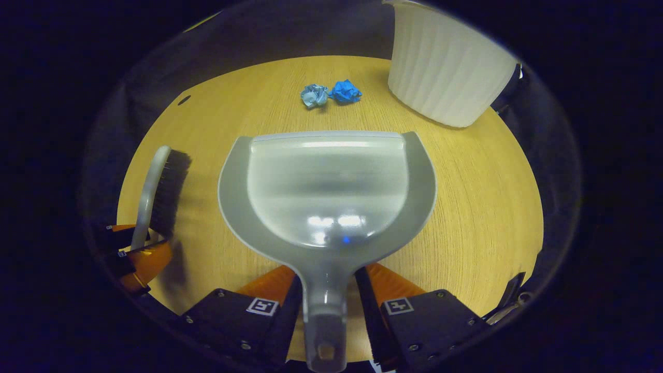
**Question:** Given 10 cm, is the dustpan at (326,186) nearer the camera than that? (yes/no)
**Answer:** no

**Question:** What distance is the spot at pixel (199,149) from the camera at? Tell me briefly.
**Answer:** I'd estimate 21.5 cm.

**Question:** Camera-wise, the spot at pixel (368,128) or the spot at pixel (386,166), which is closer? Tell me briefly.
**Answer:** Pretty sure it's the spot at pixel (386,166).

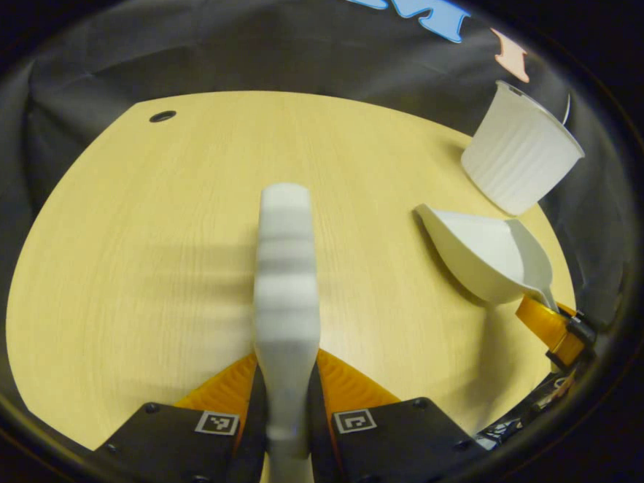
**Question:** Given 8 cm, is the spot at pixel (362,327) nearer the camera than that? (yes/no)
**Answer:** no

**Question:** What distance is the spot at pixel (127,368) from the camera at? Tell me briefly.
**Answer:** I'd estimate 10.9 cm.

**Question:** Camera-wise, the spot at pixel (413,316) or the spot at pixel (176,306), which is closer? Tell me briefly.
**Answer:** Pretty sure it's the spot at pixel (176,306).

